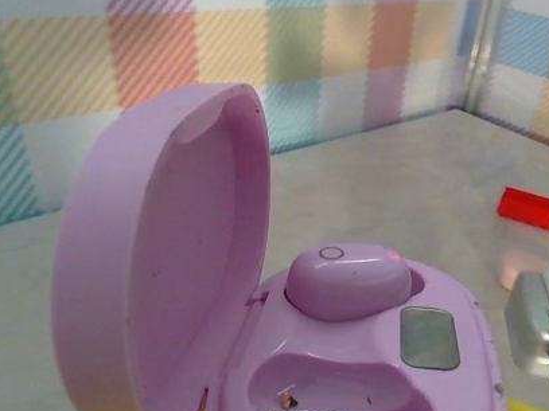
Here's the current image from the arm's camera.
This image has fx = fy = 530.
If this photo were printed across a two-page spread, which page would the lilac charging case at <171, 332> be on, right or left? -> Left
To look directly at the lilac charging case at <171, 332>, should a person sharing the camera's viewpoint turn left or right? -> Left
